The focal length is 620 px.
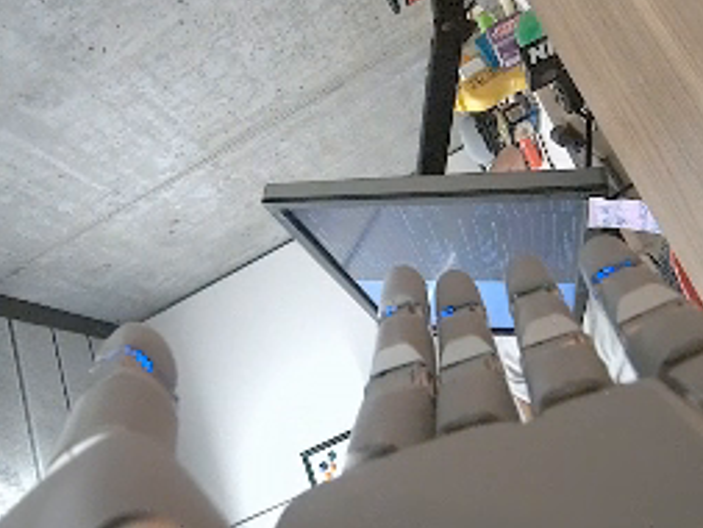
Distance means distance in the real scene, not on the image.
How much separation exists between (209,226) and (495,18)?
121.2 cm

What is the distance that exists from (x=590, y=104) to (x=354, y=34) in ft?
3.903

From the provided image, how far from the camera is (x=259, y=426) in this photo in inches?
93.10

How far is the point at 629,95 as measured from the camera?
0.435 meters

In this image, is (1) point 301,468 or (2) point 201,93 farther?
(1) point 301,468

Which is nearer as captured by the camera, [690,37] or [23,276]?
[690,37]

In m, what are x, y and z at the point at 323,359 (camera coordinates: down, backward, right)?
(0.341, -2.376, -0.115)

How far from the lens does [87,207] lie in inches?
69.44

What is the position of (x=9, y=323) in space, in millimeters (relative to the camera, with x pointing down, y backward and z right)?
(181, -1974, -1131)

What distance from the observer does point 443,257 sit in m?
0.819

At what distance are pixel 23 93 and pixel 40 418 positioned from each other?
1046mm

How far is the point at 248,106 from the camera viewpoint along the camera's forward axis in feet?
5.499

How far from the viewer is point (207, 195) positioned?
198.5 cm

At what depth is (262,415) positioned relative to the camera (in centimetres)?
237.1

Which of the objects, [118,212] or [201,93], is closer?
[201,93]

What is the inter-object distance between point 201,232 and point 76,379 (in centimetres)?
66.9

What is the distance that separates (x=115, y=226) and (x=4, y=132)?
0.550 meters

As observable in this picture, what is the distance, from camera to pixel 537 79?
82.5 cm

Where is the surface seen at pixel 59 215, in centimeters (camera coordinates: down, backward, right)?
(-13.0, -174.3, -84.9)

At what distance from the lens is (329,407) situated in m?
2.325

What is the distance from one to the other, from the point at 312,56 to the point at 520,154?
0.582m

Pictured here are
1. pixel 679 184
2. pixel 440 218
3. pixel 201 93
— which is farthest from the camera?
pixel 201 93

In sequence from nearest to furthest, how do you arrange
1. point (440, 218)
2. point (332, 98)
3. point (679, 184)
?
point (679, 184)
point (440, 218)
point (332, 98)
